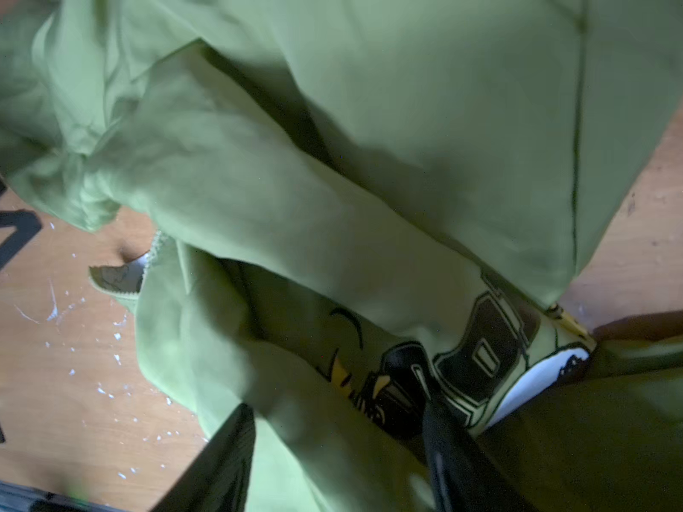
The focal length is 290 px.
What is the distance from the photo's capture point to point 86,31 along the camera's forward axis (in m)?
0.15

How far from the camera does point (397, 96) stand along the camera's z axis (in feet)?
0.37

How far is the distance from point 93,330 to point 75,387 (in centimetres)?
9.4

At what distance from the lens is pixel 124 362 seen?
0.31m

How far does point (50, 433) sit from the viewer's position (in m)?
0.39

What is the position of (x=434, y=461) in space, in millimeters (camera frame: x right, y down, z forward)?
(24, 50, 76)

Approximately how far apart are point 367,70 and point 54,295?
0.42 metres

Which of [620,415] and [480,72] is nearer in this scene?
[480,72]

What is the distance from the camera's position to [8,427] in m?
0.42

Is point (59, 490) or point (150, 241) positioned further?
point (59, 490)

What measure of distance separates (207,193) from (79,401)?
422 mm

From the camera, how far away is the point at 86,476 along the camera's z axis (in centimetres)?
37.9

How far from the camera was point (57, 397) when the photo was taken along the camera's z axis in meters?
0.36

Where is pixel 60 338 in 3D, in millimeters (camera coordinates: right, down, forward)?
(-340, 93, 338)

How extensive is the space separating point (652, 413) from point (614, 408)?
0.054 ft

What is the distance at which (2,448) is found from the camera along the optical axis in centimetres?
43.3

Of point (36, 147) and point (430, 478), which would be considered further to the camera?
point (36, 147)
